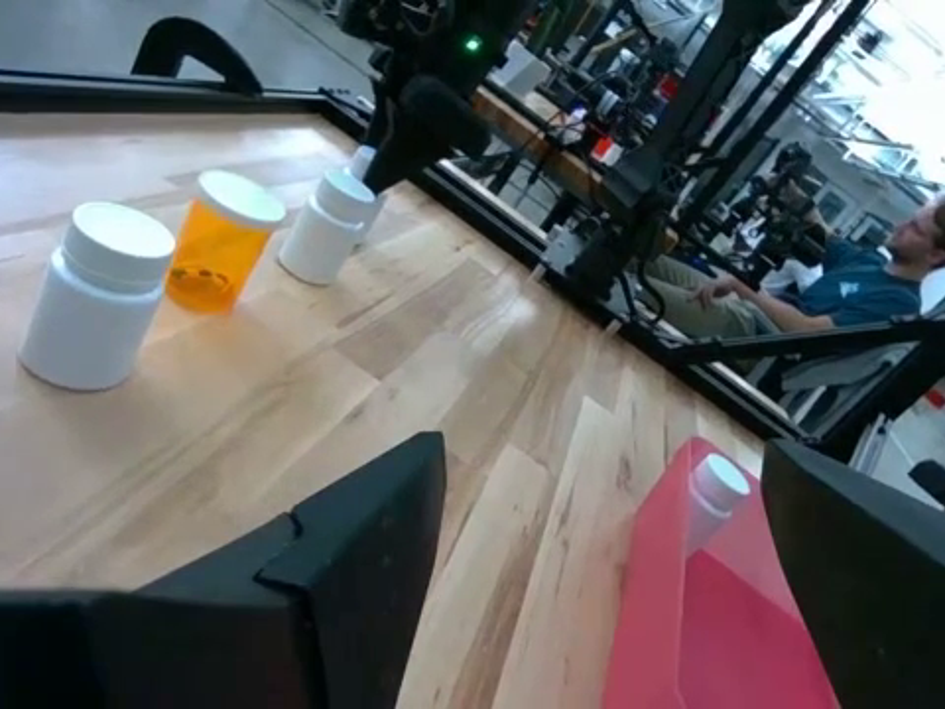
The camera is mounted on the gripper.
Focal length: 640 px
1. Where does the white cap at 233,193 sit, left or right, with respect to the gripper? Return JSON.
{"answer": "left"}
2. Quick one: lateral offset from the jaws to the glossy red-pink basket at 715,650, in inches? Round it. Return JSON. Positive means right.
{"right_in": 3}
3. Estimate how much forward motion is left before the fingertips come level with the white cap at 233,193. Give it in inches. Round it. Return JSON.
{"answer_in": 9}
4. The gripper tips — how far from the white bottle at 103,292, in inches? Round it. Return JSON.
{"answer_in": 9}
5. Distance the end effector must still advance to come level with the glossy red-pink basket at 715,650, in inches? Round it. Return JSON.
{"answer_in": 8}
